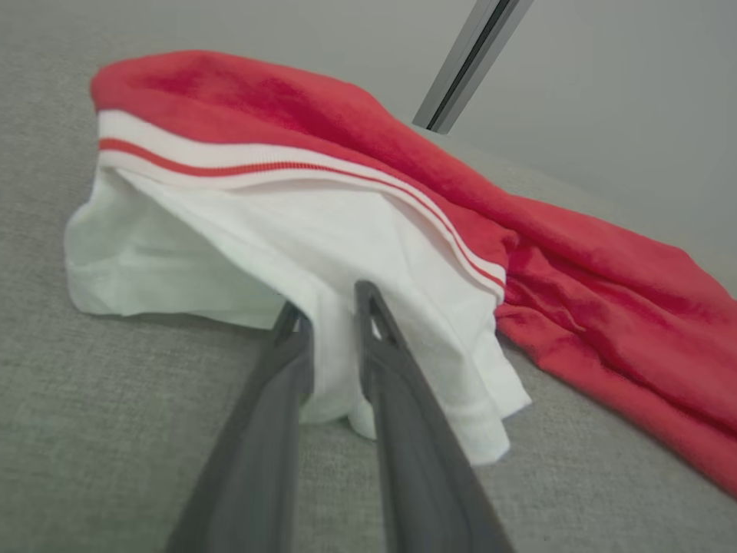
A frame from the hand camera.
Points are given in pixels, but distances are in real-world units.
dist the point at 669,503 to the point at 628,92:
66.1 centimeters.
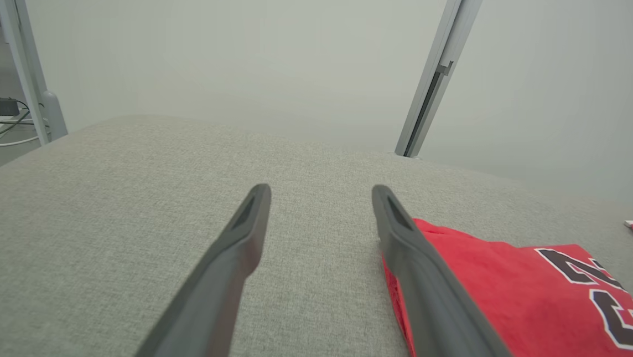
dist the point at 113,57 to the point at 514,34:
99.0 centimeters.
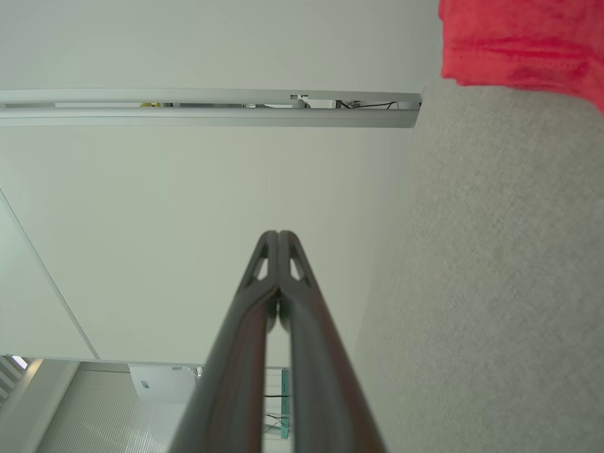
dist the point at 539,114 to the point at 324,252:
73.2 centimeters.
